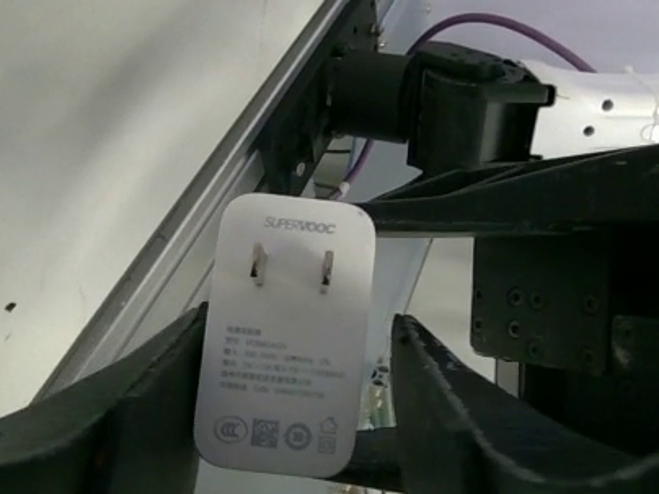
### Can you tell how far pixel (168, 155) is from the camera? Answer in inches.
Roughly 12.5 in.

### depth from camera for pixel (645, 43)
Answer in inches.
Roughly 25.8 in.

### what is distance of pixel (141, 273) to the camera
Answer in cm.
Roughly 31.4 cm.

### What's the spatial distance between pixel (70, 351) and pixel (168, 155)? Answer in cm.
Roughly 10.5 cm.

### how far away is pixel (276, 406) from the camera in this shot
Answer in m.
Roughly 0.124 m.

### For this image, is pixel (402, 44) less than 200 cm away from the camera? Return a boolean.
True

